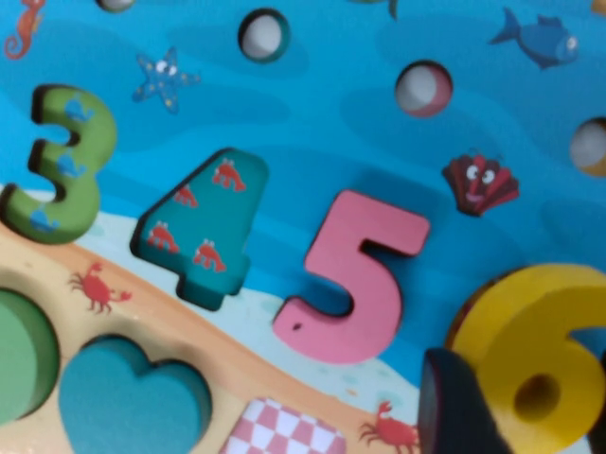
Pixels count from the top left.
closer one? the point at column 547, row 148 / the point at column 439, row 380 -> point at column 439, row 380
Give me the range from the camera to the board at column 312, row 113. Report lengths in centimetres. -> 13.1
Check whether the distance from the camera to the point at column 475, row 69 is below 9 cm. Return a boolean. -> false
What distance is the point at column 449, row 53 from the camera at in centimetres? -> 12.5
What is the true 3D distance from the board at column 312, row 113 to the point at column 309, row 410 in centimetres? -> 7.0
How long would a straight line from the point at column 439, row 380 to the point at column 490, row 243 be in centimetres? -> 4.1
